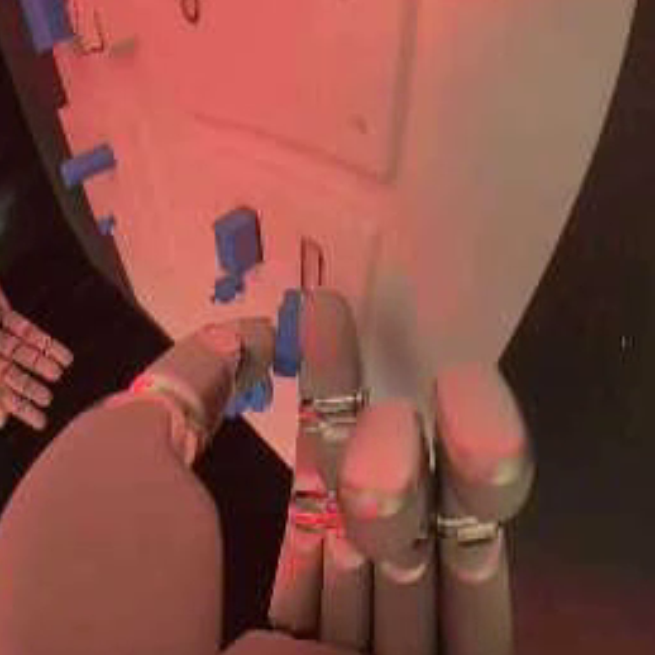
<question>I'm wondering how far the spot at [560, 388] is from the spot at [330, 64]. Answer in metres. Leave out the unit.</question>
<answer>0.103</answer>
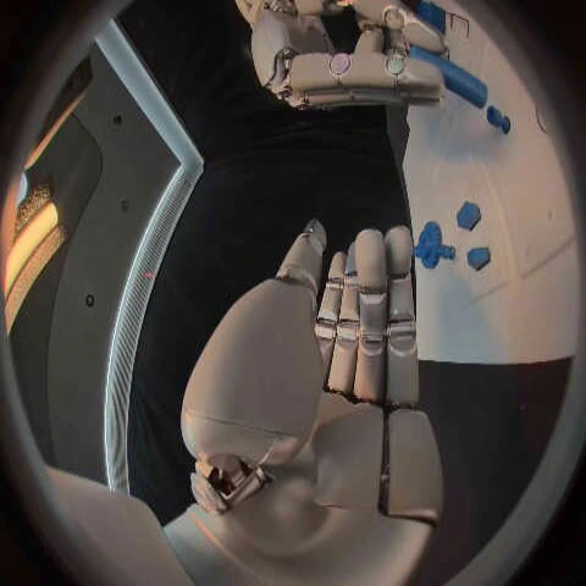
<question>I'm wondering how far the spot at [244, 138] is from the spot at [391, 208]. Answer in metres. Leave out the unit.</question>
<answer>1.313</answer>
